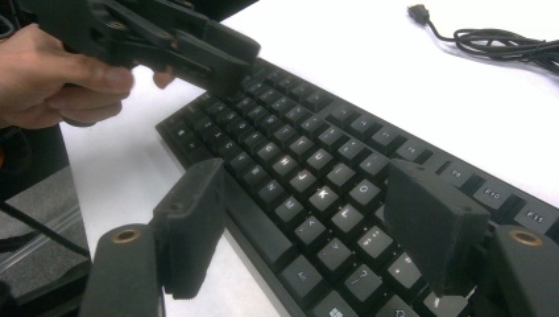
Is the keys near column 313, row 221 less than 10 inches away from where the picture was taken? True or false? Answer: True.
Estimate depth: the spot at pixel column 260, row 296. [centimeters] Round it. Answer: 16
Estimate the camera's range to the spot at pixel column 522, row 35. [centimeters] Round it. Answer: 25
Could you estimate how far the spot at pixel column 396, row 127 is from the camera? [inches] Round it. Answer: 8
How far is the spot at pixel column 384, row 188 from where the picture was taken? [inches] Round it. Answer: 6
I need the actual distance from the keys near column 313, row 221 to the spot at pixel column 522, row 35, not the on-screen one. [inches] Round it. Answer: 10
